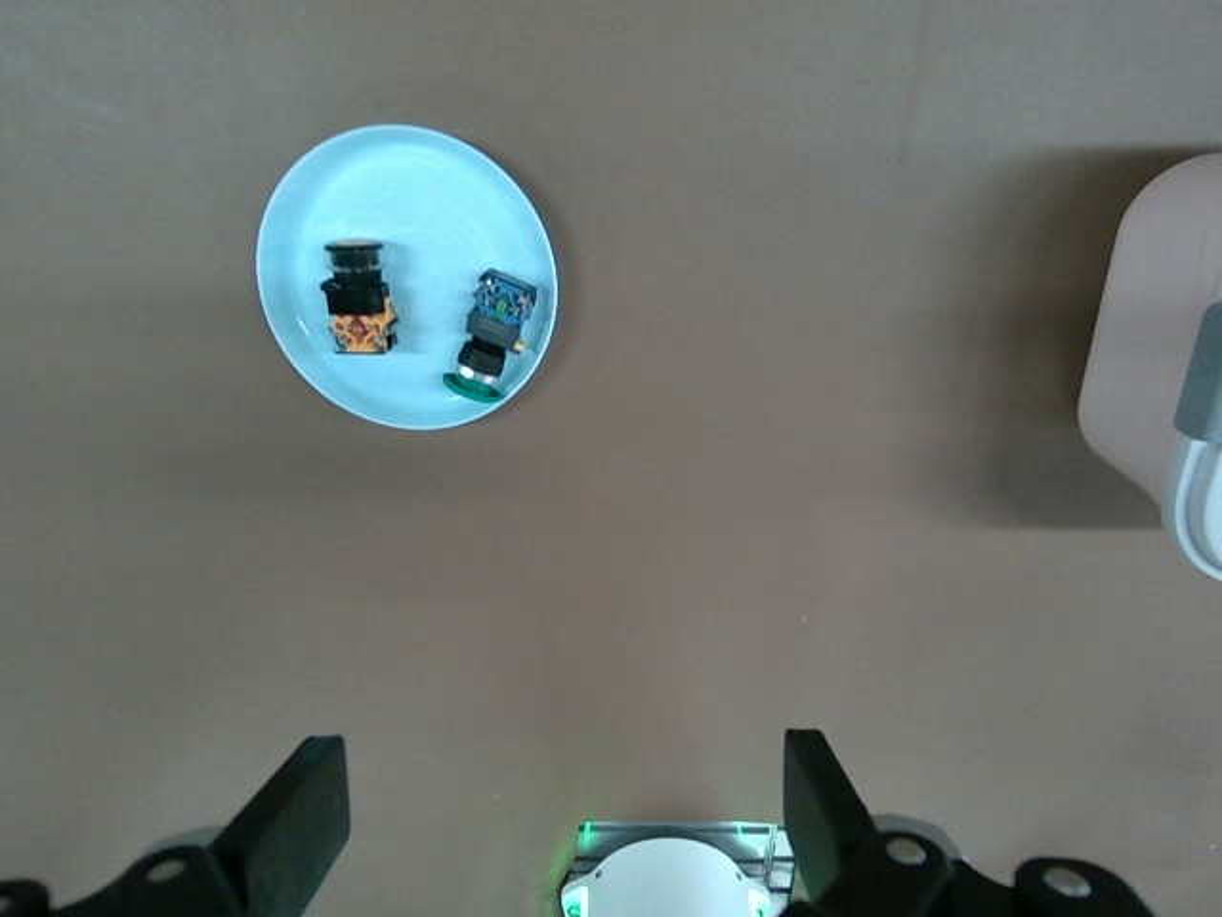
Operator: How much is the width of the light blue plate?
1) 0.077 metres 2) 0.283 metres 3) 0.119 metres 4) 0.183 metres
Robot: 4) 0.183 metres
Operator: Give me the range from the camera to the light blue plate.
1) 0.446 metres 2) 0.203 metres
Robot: 1) 0.446 metres
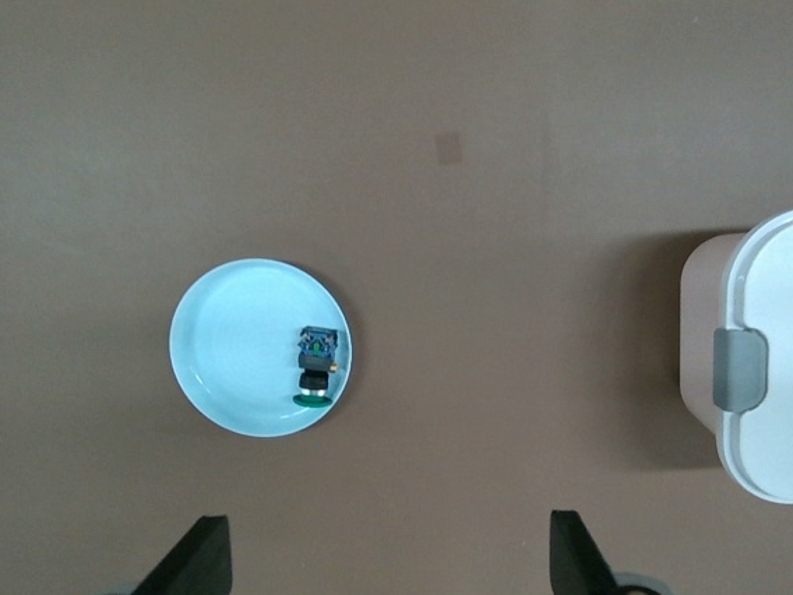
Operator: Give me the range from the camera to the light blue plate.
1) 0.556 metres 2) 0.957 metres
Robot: 1) 0.556 metres
